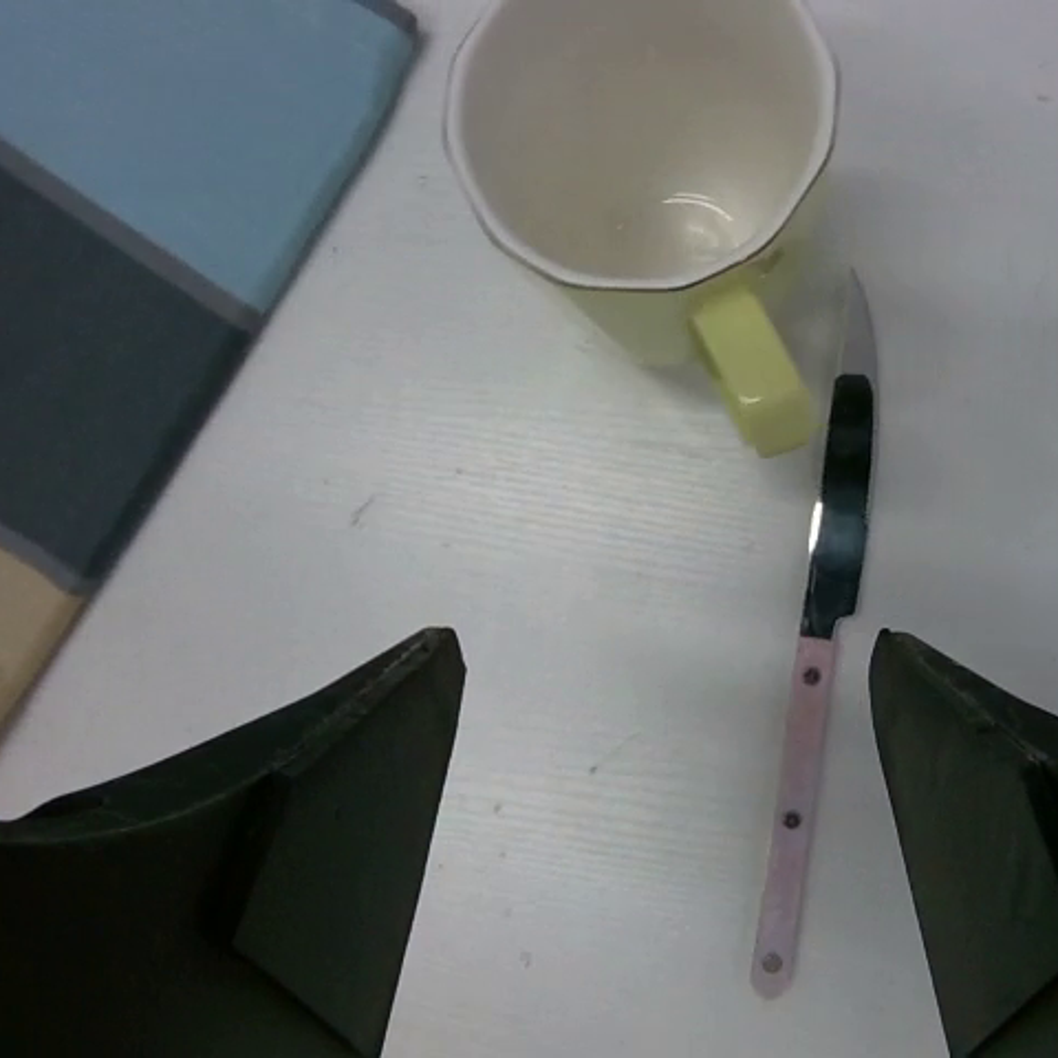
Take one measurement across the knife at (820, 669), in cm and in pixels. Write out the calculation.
Actual span ~ 22.2 cm
Edges: (777, 994), (868, 310)
Span in pixels = sqrt((868 - 777)**2 + (994 - 310)**2) = 690 px
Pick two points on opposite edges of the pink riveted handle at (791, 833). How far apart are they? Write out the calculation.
Actual span ~ 11.6 cm
Edges: (769, 998), (818, 640)
Span in pixels = sqrt((818 - 769)**2 + (998 - 640)**2) = 361 px
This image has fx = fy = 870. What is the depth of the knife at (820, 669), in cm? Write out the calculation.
Distance = focal length * actual span / span in pixels = 870 * 22.2 / 690 = 28.0 cm
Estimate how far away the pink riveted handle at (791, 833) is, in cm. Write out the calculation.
Distance = focal length * actual span / span in pixels = 870 * 11.6 / 361 = 28.0 cm
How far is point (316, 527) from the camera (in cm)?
29.9
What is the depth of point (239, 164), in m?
0.305
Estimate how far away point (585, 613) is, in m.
0.288
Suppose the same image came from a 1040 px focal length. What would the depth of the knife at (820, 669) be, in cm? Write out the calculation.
Distance = focal length * actual span / span in pixels = 1040 * 22.2 / 690 = 33.5 cm
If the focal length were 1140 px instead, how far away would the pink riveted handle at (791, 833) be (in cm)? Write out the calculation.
Distance = focal length * actual span / span in pixels = 1140 * 11.6 / 361 = 36.6 cm
